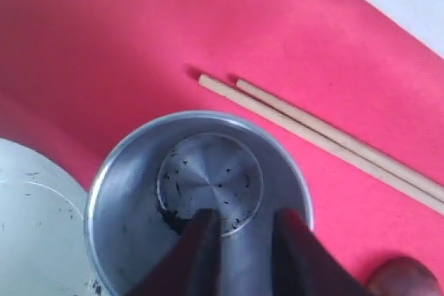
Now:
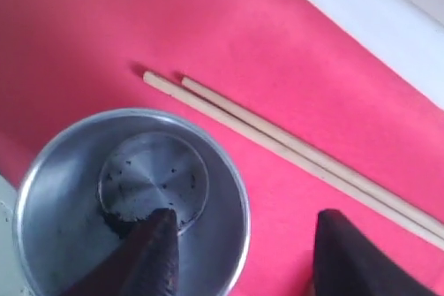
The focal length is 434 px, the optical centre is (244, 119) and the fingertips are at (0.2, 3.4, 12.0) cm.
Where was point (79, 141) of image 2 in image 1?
[141, 144]
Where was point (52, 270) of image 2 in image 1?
[119, 266]
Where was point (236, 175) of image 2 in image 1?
[297, 173]
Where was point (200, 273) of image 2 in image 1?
[258, 271]
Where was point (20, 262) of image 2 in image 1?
[91, 258]
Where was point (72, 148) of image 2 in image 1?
[135, 150]
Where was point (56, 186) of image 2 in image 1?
[121, 186]
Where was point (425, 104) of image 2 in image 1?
out of view
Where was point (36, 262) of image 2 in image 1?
[105, 258]
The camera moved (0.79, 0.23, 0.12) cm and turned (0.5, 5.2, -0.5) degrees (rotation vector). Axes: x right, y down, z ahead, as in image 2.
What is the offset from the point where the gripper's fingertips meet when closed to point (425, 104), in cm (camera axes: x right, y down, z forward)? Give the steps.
In image 1: out of view, so can't triangulate
Depth ≈ 23.5 cm
Right of the camera = (x − centre x) × depth ÷ focal length = (425 − 244) × 23.5 ÷ 434 = 9.8 cm
Down from the camera = (y − centre y) × depth ÷ focal length = (104 − 119) × 23.5 ÷ 434 = -0.8 cm
From the fingertips = (right, down, depth) − fingertips = (9.8, -0.8, 23.5) − (0.2, 3.4, 12.0) = (9.6, -4.2, 11.5) cm
Between the fingers? no
